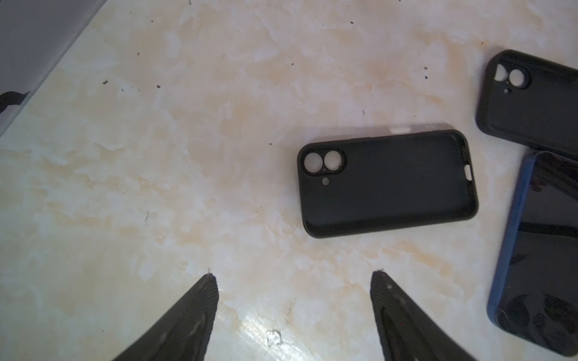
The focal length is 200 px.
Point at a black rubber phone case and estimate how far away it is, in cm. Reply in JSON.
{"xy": [400, 183], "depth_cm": 17.5}
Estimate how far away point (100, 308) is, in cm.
16.3
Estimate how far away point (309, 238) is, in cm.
17.3
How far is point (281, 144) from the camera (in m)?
0.180
